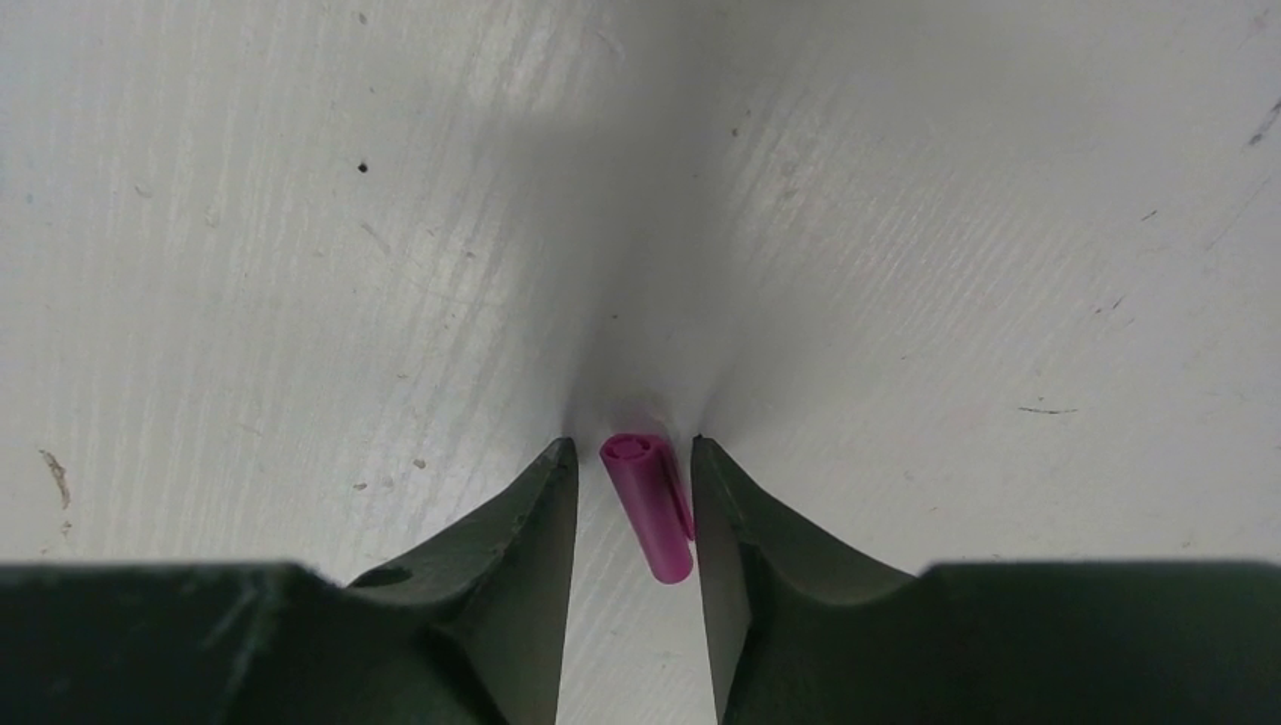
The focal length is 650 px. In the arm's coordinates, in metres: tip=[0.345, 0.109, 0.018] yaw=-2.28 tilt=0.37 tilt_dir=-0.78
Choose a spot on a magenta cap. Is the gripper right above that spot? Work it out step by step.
Magenta cap: at (638, 456)
Spot straight below the gripper: (637, 445)
Error right in the picture ≈ 0.000 m
Error up in the picture ≈ 0.001 m
Picture right, in the arm's axes = (cos(yaw), sin(yaw)) = (cos(-2.28), sin(-2.28)) = (-0.651, -0.759)
Picture up, in the arm's axes = (-sin(yaw), cos(yaw)) = (0.759, -0.651)
Move = error right × picture right + error up × picture up = 0.000 × (-0.651, -0.759) + 0.001 × (0.759, -0.651) = (0.001, -0.001) m
Target = tip + move = (0.345, 0.109) + (0.001, -0.001) = (0.346, 0.108) m
Length of the move = √(0.001² + (-0.001)²) = 0.001 m
Lined up (within 0.02 m)? 0.001 < 0.02, so yes
